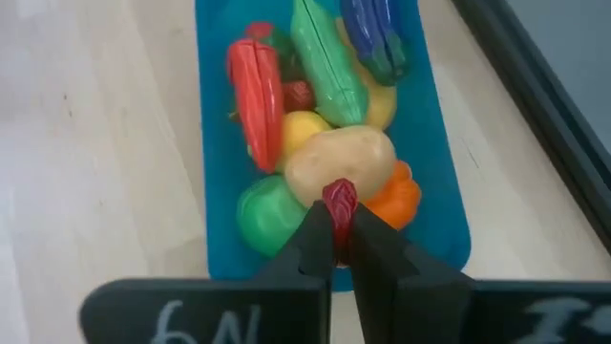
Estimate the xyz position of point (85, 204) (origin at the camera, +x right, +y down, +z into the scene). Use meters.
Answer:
(-0.166, 0.026, 0.230)

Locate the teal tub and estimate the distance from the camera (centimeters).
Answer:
[212, 143], 17.0 centimeters

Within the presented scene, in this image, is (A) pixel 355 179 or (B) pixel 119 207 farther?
(B) pixel 119 207

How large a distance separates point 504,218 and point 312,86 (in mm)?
159

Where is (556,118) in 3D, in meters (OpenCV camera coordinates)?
(0.166, -0.034, 0.201)

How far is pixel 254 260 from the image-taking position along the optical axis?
17.5 cm

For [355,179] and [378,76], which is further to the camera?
[378,76]

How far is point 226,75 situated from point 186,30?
0.104 metres

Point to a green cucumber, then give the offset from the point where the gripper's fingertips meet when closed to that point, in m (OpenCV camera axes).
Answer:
(325, 57), offset (0.002, -0.086, 0.075)

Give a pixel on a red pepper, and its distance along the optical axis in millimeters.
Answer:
(255, 86), 169 millimeters

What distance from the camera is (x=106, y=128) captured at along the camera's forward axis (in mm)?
241

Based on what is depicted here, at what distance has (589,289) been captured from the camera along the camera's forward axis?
34 mm

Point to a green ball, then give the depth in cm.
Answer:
(269, 215), 17.2 cm

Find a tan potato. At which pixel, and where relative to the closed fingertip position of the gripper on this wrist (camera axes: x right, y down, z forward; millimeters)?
(340, 163), offset (7, -22, 42)

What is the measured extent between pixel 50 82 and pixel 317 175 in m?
0.250

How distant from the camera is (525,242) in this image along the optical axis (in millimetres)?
206

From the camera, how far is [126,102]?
24.4 cm

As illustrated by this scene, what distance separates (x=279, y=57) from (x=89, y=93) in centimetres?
16.9

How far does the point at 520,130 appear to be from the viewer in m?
0.220

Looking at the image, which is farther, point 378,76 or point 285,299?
point 378,76

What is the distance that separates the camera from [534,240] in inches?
8.10

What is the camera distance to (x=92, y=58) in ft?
0.833
